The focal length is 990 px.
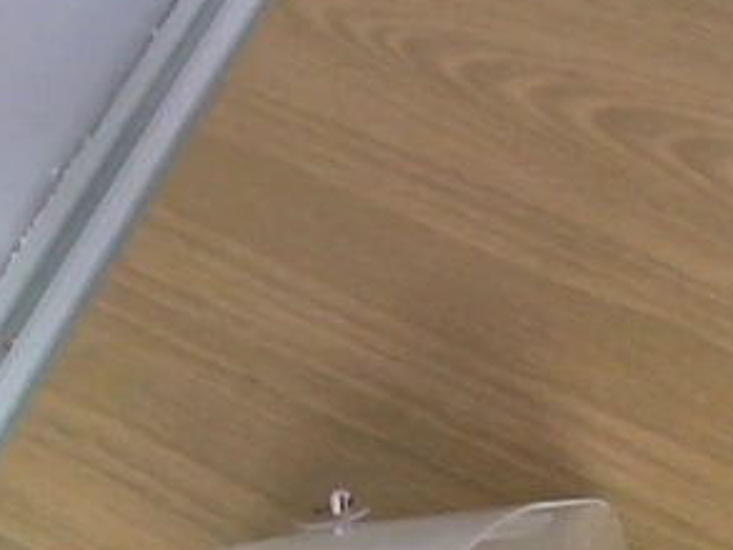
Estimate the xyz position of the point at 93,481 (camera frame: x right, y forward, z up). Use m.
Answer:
(-0.079, 0.290, -0.060)

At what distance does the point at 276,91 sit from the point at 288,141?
1.9cm

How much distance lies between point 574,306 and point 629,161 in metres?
0.05

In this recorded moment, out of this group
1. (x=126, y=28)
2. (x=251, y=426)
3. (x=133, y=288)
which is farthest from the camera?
(x=126, y=28)

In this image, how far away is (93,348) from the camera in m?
0.30

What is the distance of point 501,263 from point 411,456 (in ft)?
0.21

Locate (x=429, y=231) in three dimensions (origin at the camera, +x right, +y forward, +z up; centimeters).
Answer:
(2.0, 30.3, 1.3)

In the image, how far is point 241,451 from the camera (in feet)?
0.94

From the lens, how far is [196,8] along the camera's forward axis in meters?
0.34

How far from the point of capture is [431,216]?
0.998 ft

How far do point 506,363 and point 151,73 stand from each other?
0.514 ft

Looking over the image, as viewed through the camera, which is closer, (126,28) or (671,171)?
(671,171)

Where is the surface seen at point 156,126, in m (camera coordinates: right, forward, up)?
(-0.069, 0.330, 0.049)

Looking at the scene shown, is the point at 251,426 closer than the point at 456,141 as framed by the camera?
Yes

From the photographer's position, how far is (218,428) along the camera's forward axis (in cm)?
29.0

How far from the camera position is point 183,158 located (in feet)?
1.06

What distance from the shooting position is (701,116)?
11.95 inches

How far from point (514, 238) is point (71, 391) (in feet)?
0.47

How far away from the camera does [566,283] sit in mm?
291

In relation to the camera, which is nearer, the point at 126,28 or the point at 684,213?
the point at 684,213

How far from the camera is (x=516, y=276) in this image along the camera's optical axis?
0.29 m

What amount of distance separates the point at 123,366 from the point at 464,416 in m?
0.10

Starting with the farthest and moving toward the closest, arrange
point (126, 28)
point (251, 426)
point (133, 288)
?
point (126, 28)
point (133, 288)
point (251, 426)
